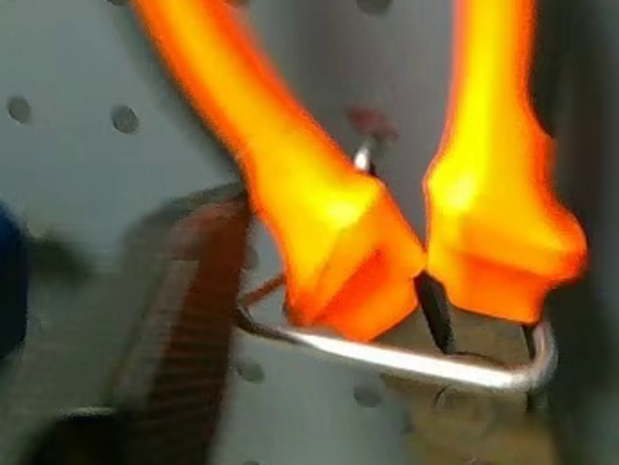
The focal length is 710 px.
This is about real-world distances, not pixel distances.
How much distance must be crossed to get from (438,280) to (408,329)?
16 mm

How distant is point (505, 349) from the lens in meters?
0.112

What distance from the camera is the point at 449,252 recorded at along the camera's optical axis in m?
0.101

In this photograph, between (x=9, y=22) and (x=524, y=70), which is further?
(x=9, y=22)

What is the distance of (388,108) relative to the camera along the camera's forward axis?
0.438ft

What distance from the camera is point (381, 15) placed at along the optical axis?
128mm

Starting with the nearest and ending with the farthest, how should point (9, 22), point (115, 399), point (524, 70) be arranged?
point (115, 399) → point (524, 70) → point (9, 22)

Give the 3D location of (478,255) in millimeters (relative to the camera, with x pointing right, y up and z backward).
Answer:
(24, -3, -99)

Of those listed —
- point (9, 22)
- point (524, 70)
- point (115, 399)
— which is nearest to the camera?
point (115, 399)

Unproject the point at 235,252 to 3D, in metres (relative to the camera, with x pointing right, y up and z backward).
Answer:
(-0.009, -0.002, -0.092)

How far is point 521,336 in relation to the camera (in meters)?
0.111

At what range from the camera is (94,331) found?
0.070 meters

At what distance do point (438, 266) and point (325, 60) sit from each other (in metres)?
0.054

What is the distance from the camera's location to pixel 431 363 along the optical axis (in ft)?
0.370

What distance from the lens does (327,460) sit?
178 mm

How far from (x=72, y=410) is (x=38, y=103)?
0.114 metres

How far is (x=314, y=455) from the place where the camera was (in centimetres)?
17.9

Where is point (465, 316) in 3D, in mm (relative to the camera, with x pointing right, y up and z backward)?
(24, -13, -110)

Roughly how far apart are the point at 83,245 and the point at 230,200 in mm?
86

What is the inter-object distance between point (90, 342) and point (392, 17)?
84mm

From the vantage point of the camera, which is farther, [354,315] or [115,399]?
[354,315]
